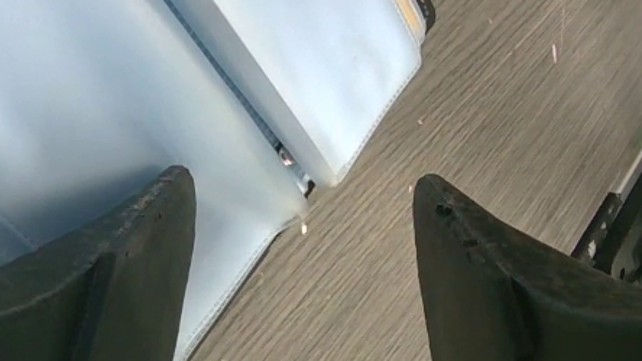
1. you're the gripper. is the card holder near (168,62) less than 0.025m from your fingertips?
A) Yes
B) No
B) No
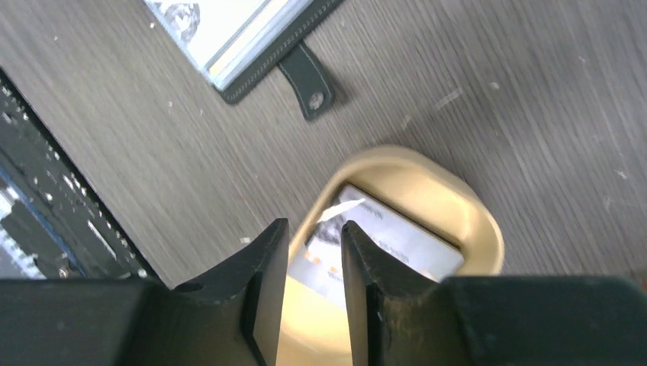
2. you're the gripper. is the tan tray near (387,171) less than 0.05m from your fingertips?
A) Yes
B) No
B) No
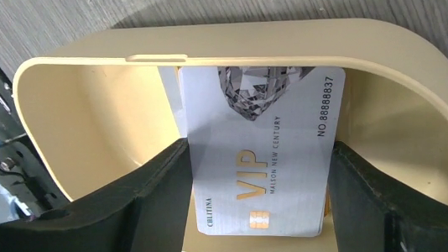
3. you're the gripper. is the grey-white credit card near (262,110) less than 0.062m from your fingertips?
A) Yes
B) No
A) Yes
